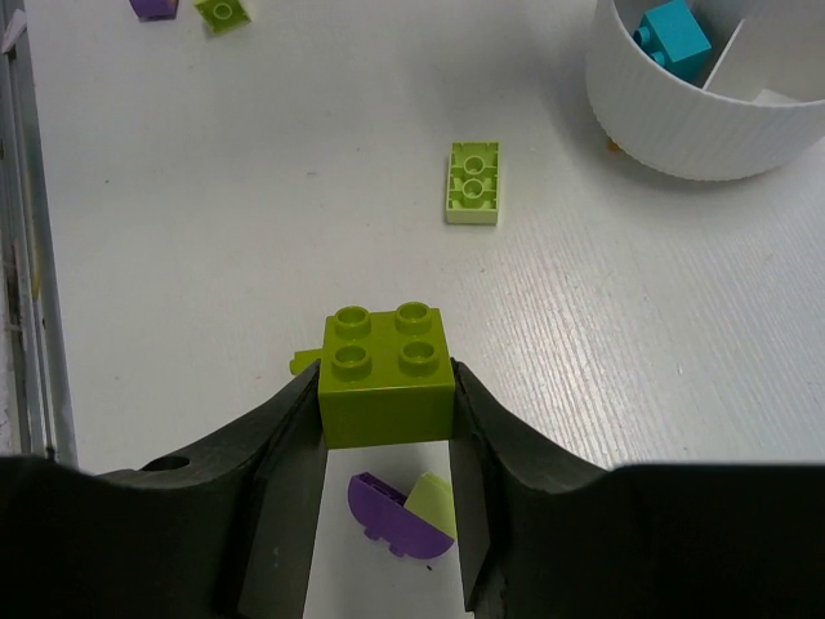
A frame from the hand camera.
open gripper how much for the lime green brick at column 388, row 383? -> about 3.2 cm
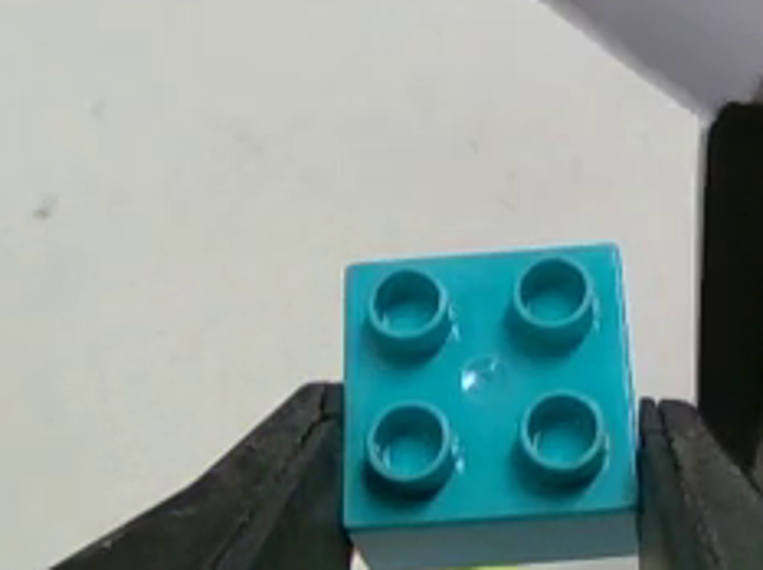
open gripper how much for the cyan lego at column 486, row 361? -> about 3.1 cm
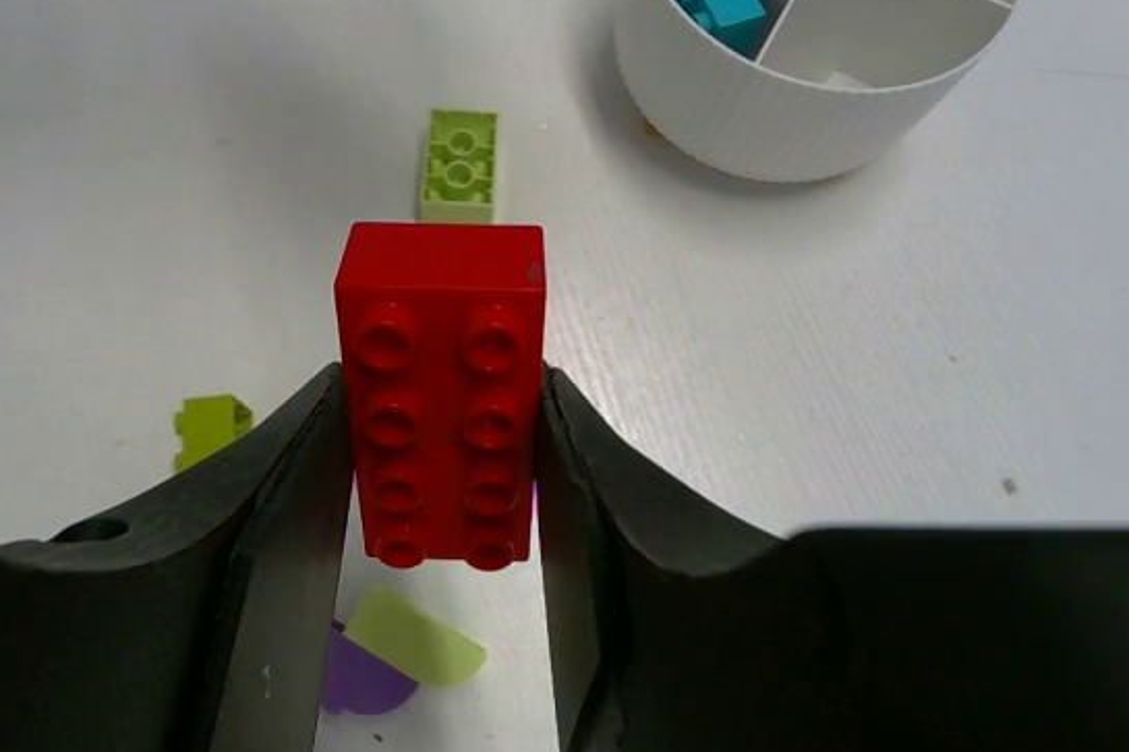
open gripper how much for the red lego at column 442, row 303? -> about 3.0 cm
